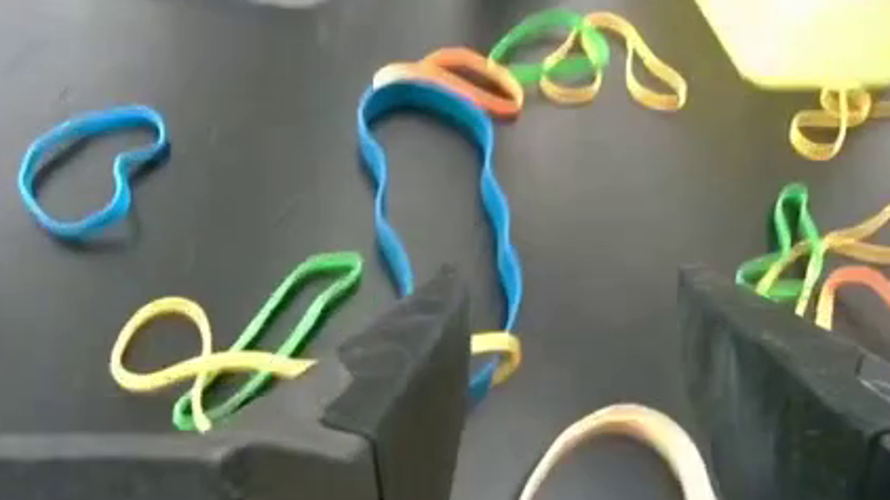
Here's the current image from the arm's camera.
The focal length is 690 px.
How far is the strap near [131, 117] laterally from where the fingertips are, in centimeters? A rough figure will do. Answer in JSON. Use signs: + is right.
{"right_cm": -17}
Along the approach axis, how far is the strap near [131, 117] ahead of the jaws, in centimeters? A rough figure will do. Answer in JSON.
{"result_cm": 18}
